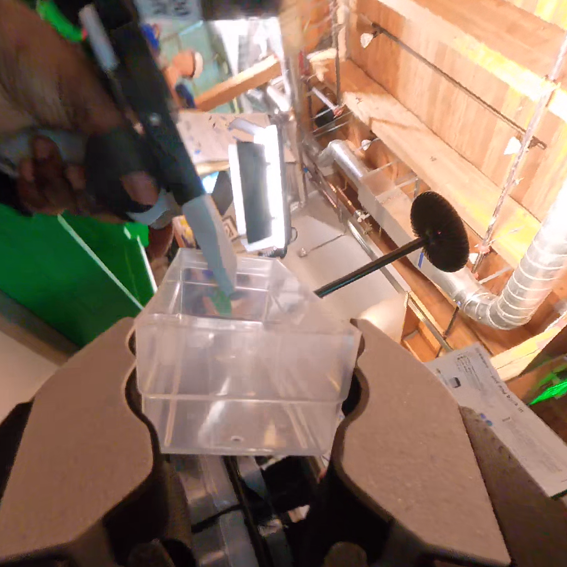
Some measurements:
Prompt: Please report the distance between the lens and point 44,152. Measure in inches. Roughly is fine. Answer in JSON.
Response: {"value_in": 8}

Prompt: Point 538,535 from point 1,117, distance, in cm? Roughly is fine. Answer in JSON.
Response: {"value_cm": 26}

